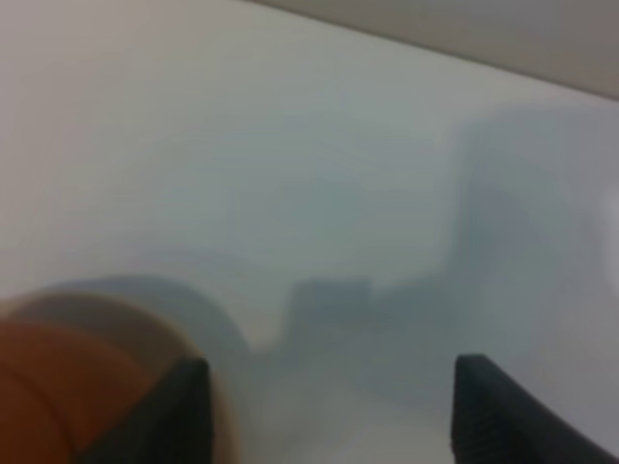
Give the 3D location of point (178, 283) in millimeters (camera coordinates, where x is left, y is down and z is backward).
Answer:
(44, 17, -196)

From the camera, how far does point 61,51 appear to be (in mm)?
225

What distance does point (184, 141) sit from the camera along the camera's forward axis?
0.699 feet

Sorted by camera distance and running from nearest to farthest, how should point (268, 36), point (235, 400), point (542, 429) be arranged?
point (542, 429), point (235, 400), point (268, 36)

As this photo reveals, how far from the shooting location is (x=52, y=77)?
0.221 metres

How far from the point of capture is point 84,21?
22.9cm

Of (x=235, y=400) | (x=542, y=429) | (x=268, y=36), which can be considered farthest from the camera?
(x=268, y=36)

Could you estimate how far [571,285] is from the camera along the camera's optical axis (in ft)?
0.638

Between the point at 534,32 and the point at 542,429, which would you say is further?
the point at 534,32

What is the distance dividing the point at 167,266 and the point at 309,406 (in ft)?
0.215

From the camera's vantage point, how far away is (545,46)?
9.58 inches

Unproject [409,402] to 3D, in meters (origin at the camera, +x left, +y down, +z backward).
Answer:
(-0.030, 0.052, -0.183)

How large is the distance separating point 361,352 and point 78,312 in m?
0.092

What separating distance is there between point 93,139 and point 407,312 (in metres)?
0.126

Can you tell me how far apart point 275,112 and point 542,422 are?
0.153m

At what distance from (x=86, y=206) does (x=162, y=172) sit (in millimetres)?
28

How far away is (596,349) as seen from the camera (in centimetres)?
18.8

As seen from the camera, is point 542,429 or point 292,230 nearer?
point 542,429

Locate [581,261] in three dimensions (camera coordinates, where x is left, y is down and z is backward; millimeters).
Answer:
(-89, 9, -197)

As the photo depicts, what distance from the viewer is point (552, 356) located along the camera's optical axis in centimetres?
18.8

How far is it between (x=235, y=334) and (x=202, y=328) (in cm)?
1.1

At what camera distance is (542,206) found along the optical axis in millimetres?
204

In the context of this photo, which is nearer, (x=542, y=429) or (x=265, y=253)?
(x=542, y=429)
